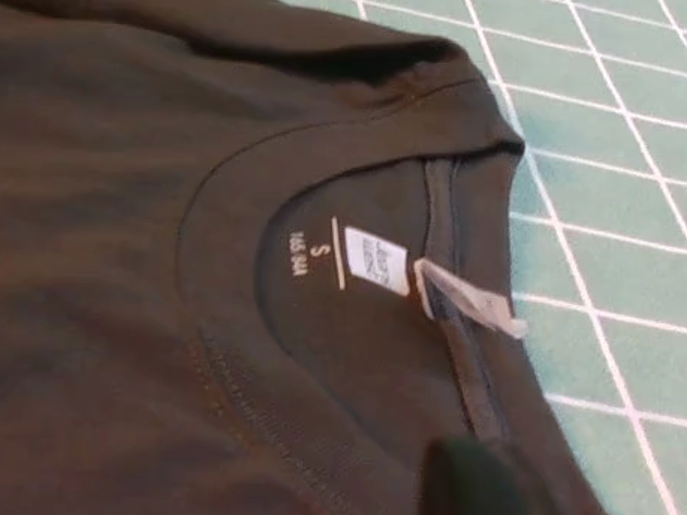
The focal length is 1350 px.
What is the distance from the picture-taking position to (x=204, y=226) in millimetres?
378

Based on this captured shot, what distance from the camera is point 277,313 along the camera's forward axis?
36.4cm

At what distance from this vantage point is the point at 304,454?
32.7cm

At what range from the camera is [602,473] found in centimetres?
38.4

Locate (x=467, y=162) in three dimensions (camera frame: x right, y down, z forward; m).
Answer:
(0.040, -0.031, 0.453)

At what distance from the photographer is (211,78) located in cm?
43.4

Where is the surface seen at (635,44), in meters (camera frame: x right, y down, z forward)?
(0.124, -0.092, 0.603)

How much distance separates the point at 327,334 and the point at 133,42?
128mm

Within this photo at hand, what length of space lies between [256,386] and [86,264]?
0.182ft

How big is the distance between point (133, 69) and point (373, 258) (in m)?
0.098

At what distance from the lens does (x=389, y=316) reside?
0.377 m

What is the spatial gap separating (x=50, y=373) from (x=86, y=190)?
71 mm

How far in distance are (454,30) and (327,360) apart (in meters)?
0.239

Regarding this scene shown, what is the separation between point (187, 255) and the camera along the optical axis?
366 mm

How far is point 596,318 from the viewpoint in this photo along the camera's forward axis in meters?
0.442

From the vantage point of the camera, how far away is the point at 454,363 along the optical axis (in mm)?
371

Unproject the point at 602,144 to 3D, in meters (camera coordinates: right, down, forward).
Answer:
(0.096, -0.043, 0.528)

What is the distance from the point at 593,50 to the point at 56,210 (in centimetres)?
30.0
